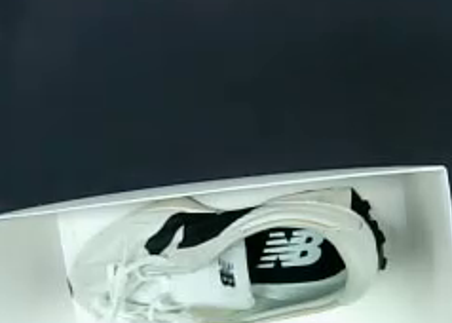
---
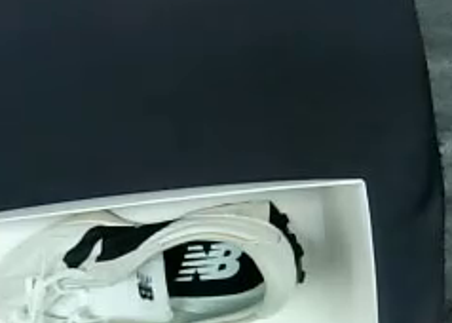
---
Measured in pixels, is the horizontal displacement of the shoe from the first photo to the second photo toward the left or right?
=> Left
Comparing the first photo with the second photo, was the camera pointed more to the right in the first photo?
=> No
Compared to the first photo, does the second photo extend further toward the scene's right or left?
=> Right
